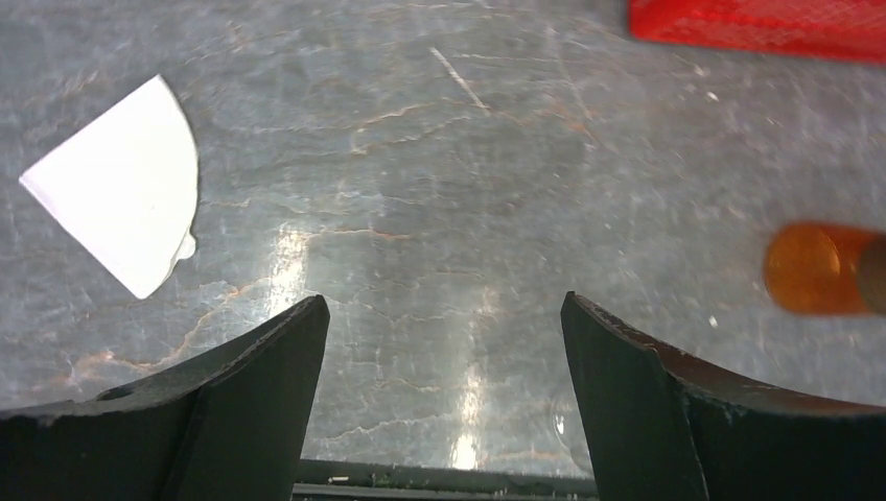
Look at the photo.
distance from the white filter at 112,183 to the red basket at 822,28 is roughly 538 millimetres
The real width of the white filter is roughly 100 millimetres.
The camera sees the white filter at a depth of 315 millimetres.
